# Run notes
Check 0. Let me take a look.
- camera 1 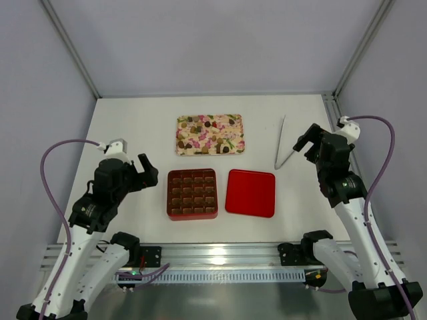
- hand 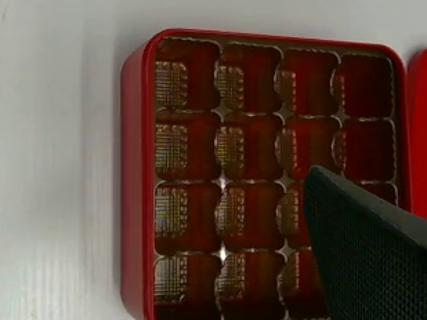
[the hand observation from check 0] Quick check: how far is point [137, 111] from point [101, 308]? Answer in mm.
About 129 millimetres apart.
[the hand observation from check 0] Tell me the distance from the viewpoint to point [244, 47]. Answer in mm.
Approximately 339 millimetres.
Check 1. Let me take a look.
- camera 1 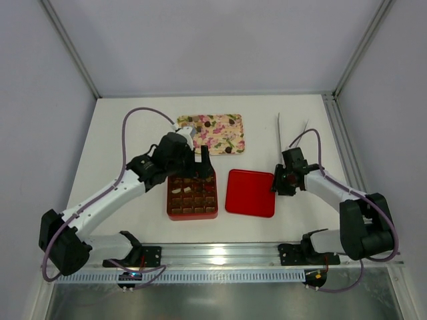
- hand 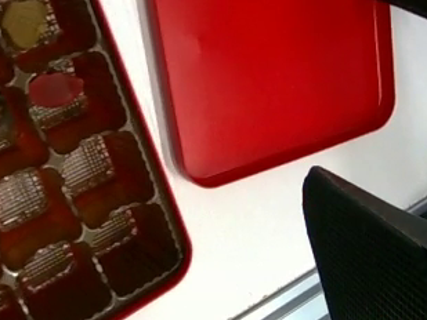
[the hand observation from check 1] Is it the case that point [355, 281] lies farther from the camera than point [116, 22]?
Nope.
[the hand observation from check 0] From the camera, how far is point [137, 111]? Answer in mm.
The camera is 317 millimetres from point [137, 111].
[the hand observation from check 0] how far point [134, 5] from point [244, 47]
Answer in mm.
I get 83 millimetres.
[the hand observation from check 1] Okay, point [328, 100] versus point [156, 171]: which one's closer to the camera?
That's point [156, 171].
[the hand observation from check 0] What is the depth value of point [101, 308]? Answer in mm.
That's 346 millimetres.
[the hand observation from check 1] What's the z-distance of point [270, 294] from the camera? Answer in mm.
About 410 millimetres.
